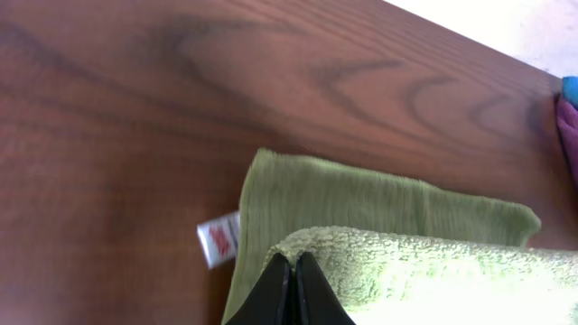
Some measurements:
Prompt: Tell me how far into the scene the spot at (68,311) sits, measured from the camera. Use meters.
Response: 0.122

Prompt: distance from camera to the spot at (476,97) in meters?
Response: 0.334

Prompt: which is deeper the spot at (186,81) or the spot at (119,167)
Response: spot at (186,81)

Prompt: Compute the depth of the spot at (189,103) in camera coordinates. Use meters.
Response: 0.168

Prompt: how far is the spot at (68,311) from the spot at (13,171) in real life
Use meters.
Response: 0.064

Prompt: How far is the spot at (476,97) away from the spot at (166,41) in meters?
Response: 0.329

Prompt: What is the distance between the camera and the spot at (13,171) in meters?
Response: 0.124

